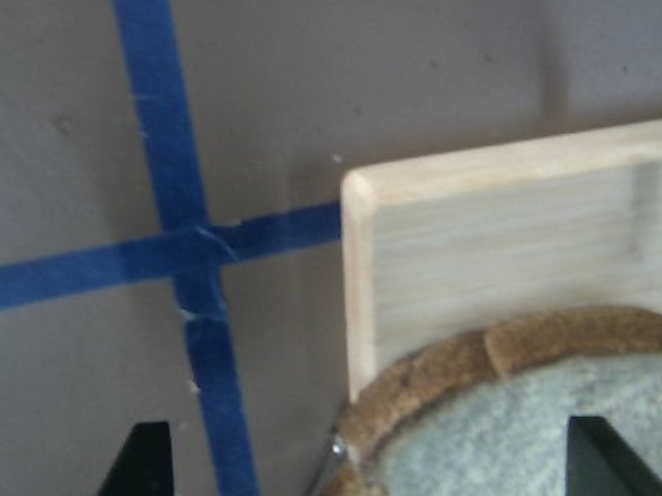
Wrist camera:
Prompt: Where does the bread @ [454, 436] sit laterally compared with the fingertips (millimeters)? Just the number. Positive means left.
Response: -18

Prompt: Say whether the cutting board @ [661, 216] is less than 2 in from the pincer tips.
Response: No.

